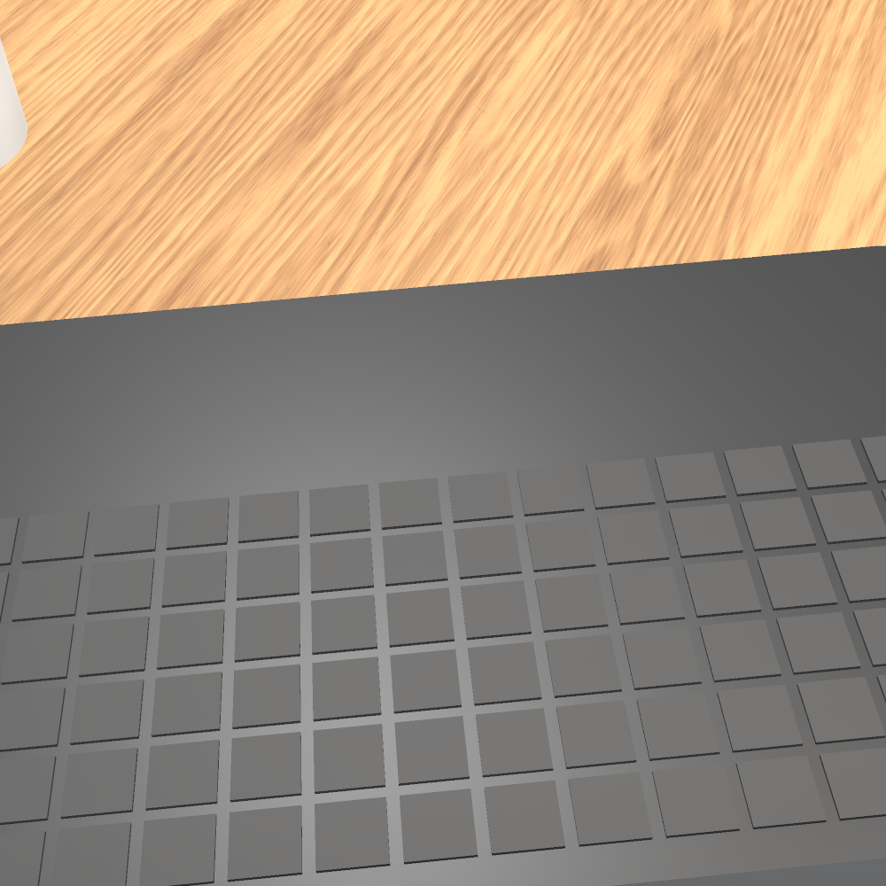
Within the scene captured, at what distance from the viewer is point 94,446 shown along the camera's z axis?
382 millimetres

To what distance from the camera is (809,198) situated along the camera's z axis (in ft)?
1.53

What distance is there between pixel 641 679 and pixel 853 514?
0.08 meters

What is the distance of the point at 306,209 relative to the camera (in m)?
0.48

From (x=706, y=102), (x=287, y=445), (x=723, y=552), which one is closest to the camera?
(x=723, y=552)

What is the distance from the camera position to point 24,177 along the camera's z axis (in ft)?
1.64

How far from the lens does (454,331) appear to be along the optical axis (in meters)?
0.41

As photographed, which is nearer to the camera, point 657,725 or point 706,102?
point 657,725

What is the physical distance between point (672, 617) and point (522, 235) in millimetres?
176

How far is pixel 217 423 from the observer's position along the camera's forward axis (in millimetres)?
386

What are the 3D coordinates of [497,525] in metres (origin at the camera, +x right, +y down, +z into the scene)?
(0.014, 0.022, 0.353)

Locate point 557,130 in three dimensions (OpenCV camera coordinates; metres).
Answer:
(0.043, -0.117, 0.503)

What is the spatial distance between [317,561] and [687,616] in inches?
3.75

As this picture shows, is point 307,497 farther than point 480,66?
No

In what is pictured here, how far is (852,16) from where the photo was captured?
1.809 ft

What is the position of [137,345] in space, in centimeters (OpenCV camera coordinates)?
(-9.4, -3.0, 41.1)

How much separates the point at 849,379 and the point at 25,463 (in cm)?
23.6

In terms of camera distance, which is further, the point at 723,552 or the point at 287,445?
the point at 287,445

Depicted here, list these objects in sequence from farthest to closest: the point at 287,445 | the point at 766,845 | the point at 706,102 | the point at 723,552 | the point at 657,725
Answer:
the point at 706,102 > the point at 287,445 > the point at 723,552 > the point at 657,725 > the point at 766,845

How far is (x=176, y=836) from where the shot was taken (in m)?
0.29

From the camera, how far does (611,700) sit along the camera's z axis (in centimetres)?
31.5

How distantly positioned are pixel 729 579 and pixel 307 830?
4.77 inches

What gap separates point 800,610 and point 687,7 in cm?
32.4
